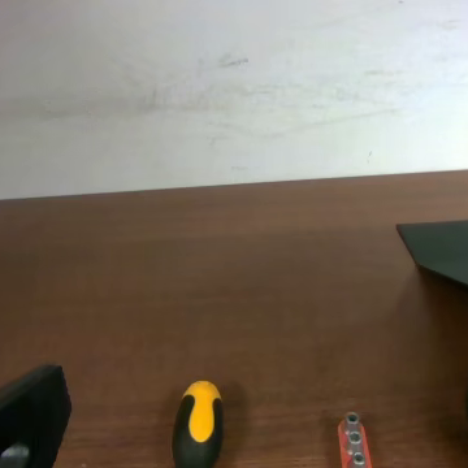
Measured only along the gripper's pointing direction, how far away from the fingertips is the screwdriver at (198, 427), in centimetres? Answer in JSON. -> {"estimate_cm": 10}
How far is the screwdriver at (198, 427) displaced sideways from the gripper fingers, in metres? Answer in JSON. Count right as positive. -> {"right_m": -0.04}
